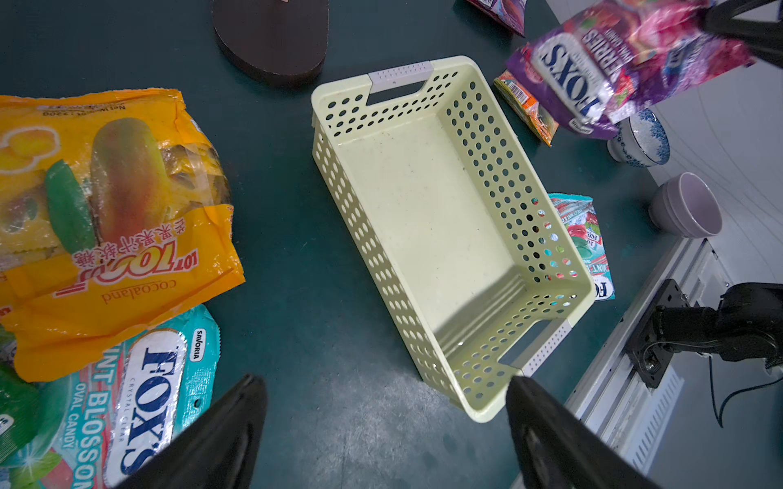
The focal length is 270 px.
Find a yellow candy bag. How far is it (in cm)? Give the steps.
Position in the image: (118, 252)
Endpoints: (111, 91), (124, 340)
Span in the image = √((124 - 111)² + (340 - 91)²) = 249 px
Actual span ≈ 17.2 cm
Distance = focal length · actual span / span in the image = 270 · 17.2 / 249 = 18.7 cm
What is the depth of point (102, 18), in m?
0.255
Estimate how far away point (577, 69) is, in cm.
24.1
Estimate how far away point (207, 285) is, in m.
0.191
